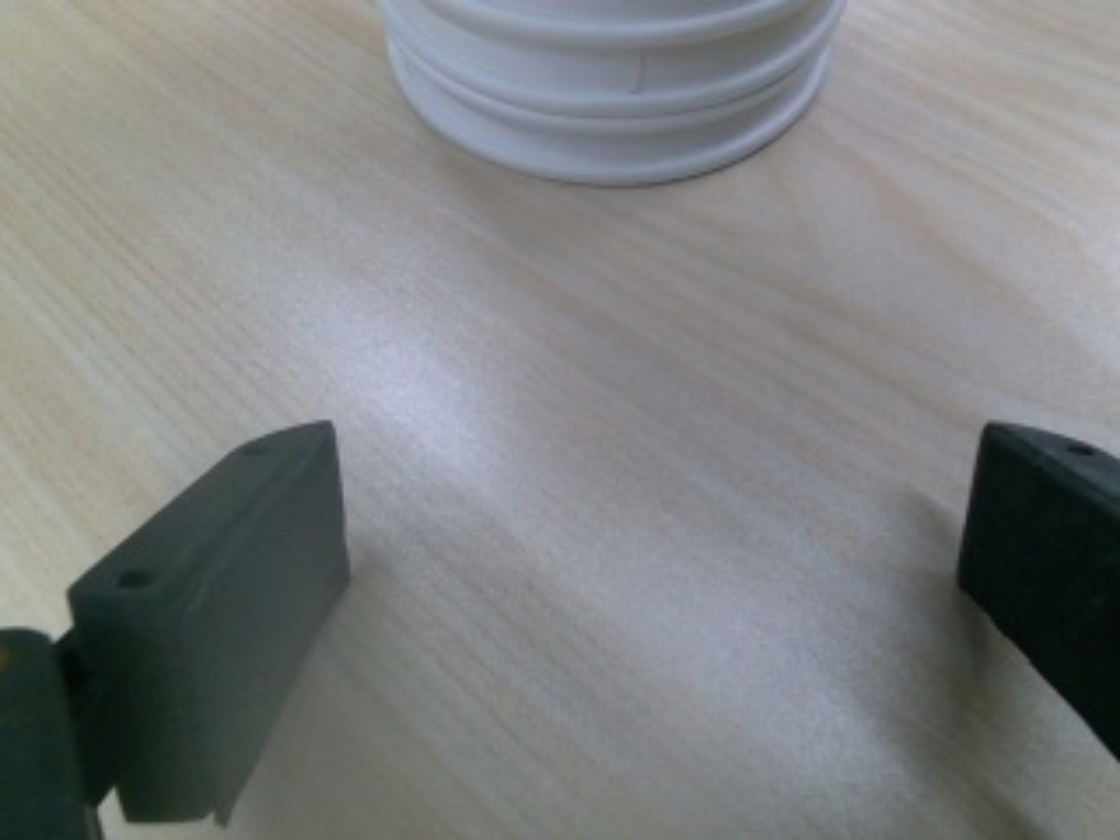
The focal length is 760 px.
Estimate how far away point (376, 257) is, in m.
0.13
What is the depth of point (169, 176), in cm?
13.8
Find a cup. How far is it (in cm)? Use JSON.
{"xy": [596, 92], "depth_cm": 11.8}
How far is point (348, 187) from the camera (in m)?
0.14
